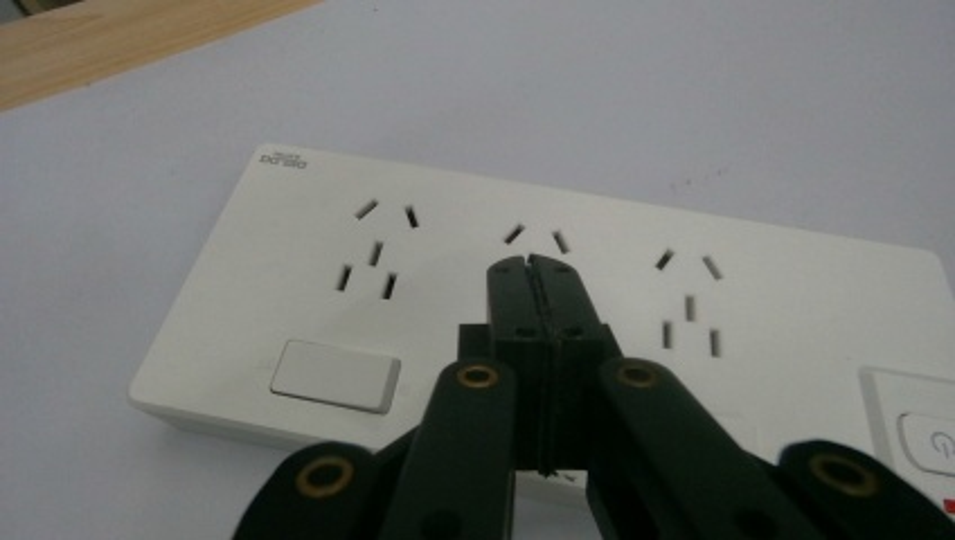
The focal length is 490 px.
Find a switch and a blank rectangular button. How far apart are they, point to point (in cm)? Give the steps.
Switch: pixel (929, 433), depth ≈ 11.9 cm
Blank rectangular button: pixel (334, 374), depth ≈ 12.0 cm
Gap in the image plane ≈ 14.7 cm
Depth gap = 12.0 - 11.9 = 0.1 cm
Total distance = sqrt(gap in the image plane^2 + depth gap^2) = sqrt(14.7^2 + 0.1^2) = 14.7 cm
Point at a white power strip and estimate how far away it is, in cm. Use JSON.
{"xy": [433, 329], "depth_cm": 12.7}
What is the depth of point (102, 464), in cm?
13.2
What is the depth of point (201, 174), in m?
0.18
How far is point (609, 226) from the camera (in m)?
0.14
